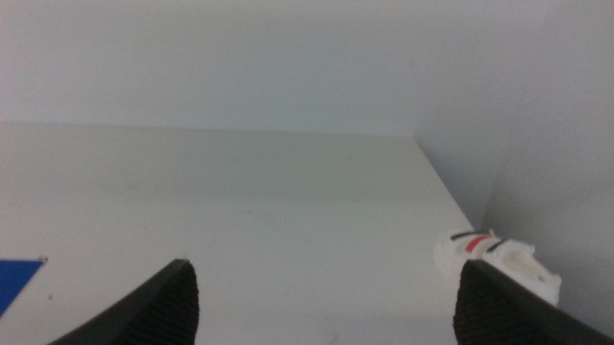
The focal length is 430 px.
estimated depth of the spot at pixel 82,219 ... 44.3 cm
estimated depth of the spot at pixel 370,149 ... 63.8 cm
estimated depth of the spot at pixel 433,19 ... 59.7 cm
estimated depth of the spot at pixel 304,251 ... 40.5 cm
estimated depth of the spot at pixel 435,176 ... 55.8 cm
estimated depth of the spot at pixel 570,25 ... 54.3 cm
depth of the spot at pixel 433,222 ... 45.3 cm
